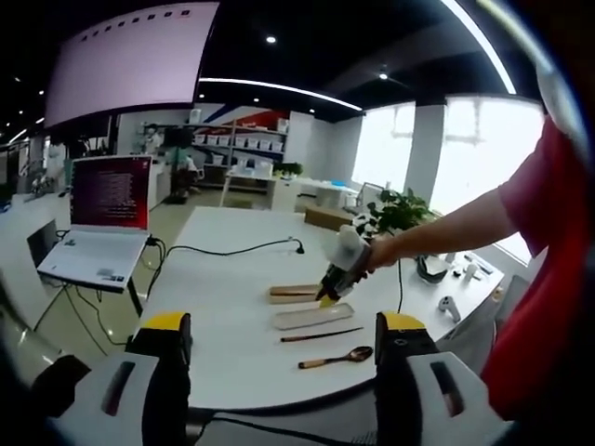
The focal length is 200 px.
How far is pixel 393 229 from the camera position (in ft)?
3.534

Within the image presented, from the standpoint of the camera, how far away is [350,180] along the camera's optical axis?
4.978 metres

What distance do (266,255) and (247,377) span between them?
1.709 ft

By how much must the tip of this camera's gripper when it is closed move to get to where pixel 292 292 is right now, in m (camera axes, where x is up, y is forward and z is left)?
(-0.150, 0.443, -0.008)

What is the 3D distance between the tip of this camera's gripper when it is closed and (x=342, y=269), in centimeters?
29.5

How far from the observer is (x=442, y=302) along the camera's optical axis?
53.5cm

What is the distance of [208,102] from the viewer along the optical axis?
4.952m

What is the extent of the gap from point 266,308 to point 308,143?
6.193 m

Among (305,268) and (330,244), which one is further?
(305,268)

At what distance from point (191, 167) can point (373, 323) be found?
4965mm

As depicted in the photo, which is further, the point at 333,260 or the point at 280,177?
the point at 280,177

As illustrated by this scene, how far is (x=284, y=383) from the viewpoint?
0.291m

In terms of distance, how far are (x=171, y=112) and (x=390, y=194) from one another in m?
6.601

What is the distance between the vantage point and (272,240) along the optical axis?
0.923 m

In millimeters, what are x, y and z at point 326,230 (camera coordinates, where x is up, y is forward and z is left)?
(-32, 1177, -219)

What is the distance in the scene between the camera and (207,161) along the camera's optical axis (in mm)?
5469

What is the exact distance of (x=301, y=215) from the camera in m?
1.413

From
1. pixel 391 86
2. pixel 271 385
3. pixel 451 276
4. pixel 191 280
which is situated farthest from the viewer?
pixel 391 86

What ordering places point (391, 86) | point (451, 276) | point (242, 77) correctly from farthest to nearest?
point (242, 77) → point (391, 86) → point (451, 276)

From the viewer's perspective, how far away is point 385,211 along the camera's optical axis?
110.8 centimetres

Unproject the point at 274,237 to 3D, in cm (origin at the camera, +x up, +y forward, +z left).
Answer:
(-5.7, 95.3, 7.8)

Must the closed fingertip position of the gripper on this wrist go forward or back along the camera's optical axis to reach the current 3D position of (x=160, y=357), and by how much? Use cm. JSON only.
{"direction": "back", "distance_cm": 6.9}

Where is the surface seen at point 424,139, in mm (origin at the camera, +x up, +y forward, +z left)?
(1435, 2488, -2236)

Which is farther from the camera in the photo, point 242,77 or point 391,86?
point 242,77

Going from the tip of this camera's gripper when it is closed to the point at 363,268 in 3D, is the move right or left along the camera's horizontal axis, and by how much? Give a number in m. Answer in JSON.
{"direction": "right", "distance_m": 0.148}

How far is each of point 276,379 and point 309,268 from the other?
1.529 feet

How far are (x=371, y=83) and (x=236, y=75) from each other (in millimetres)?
3062
